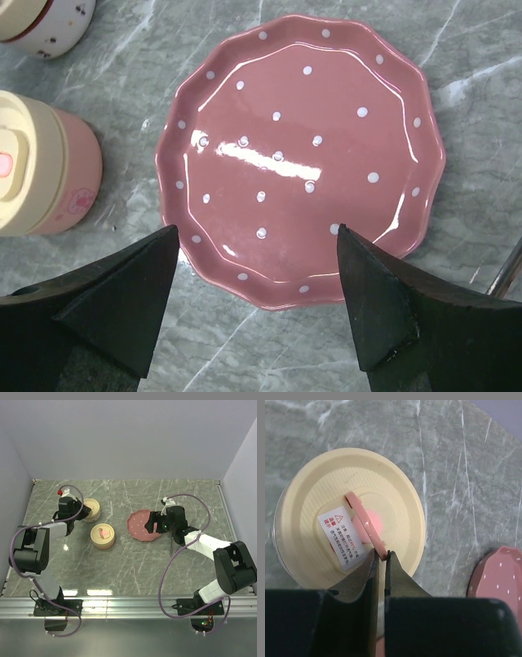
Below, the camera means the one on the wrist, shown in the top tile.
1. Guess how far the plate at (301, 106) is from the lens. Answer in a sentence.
It's 0.225 m away.
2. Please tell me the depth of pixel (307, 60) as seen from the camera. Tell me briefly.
Looks like 0.226 m.
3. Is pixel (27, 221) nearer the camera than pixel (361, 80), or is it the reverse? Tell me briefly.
Pixel (361, 80), by the look of it.
